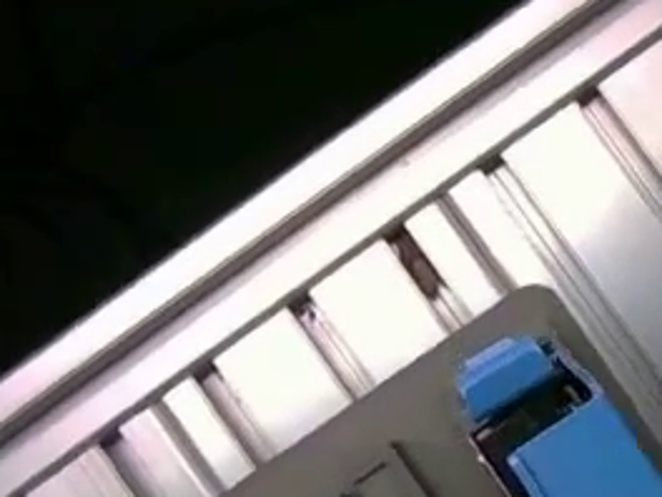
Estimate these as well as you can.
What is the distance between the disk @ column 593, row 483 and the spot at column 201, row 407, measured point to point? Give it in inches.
7.9
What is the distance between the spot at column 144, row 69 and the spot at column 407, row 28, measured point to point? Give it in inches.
11.9
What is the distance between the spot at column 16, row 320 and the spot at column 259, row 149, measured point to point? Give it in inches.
13.5
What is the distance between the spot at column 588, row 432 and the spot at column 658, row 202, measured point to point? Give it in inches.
7.0
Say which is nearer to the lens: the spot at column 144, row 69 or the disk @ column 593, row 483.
disk @ column 593, row 483
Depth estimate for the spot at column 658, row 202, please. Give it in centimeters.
32.2
